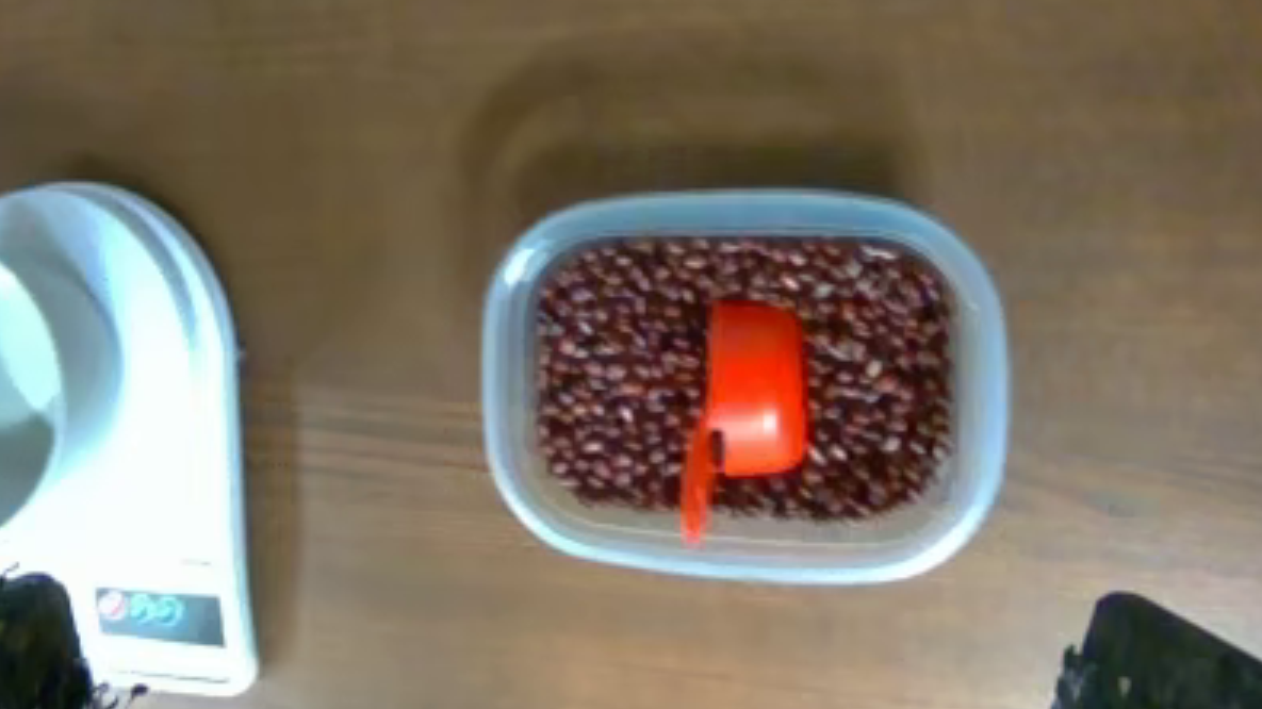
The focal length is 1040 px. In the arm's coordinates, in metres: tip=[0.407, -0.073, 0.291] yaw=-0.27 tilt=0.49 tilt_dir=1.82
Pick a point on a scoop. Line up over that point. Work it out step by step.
Scoop: at (749, 426)
Going straight down, the gripper lands at: (789, 368)
Offset right in the picture ≈ -0.012 m
Offset up in the picture ≈ -0.018 m
Picture right, in the arm's axes = (cos(yaw), sin(yaw)) = (cos(-0.27), sin(-0.27)) = (0.964, -0.267)
Picture up, in the arm's axes = (-sin(yaw), cos(yaw)) = (0.267, 0.964)
Move = offset right × picture right + offset up × picture up = -0.012 × (0.964, -0.267) + (-0.018) × (0.267, 0.964) = (-0.016, -0.014) m
New position = tip + move = (0.407, -0.073) + (-0.016, -0.014) = (0.391, -0.087) m
Length of the move = √((-0.016)² + (-0.014)²) = 0.021 m
Lined up already (within 0.02 m)? 0.021 ≥ 0.02, so no
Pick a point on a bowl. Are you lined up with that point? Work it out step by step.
Bowl: at (886, 547)
Going straight down, the gripper lands at: (789, 368)
Offset right in the picture ≈ 0.030 m
Offset up in the picture ≈ -0.053 m
Picture right, in the arm's axes = (cos(yaw), sin(yaw)) = (cos(-0.27), sin(-0.27)) = (0.964, -0.267)
Picture up, in the arm's axes = (-sin(yaw), cos(yaw)) = (0.267, 0.964)
Move = offset right × picture right + offset up × picture up = 0.030 × (0.964, -0.267) + (-0.053) × (0.267, 0.964) = (0.015, -0.059) m
New position = tip + move = (0.407, -0.073) + (0.015, -0.059) = (0.422, -0.132) m
Length of the move = √(0.015² + (-0.059)²) = 0.061 m
Lined up (within 0.02 m)? 0.061 ≥ 0.02, so no
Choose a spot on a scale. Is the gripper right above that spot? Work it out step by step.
Scale: at (132, 528)
Going straight down, the gripper lands at: (789, 368)
Offset right in the picture ≈ -0.280 m
Offset up in the picture ≈ -0.085 m
Picture right, in the arm's axes = (cos(yaw), sin(yaw)) = (cos(-0.27), sin(-0.27)) = (0.964, -0.267)
Picture up, in the arm's axes = (-sin(yaw), cos(yaw)) = (0.267, 0.964)
Move = offset right × picture right + offset up × picture up = -0.280 × (0.964, -0.267) + (-0.085) × (0.267, 0.964) = (-0.293, -0.007) m
New position = tip + move = (0.407, -0.073) + (-0.293, -0.007) = (0.114, -0.080) m
Length of the move = √((-0.293)² + (-0.007)²) = 0.293 m
Lined up (within 0.02 m)? 0.293 ≥ 0.02, so no
